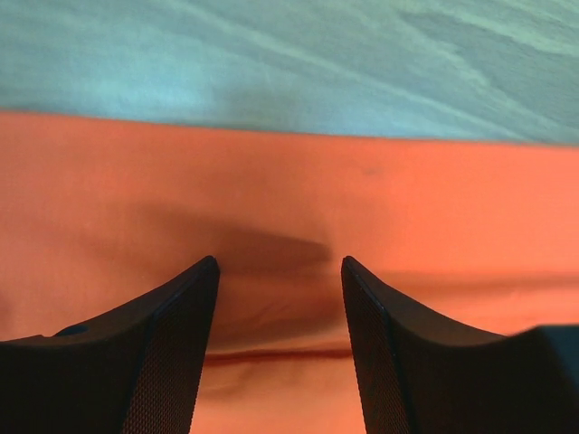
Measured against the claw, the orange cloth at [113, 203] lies left.
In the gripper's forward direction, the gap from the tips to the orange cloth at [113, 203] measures 0.01 meters.
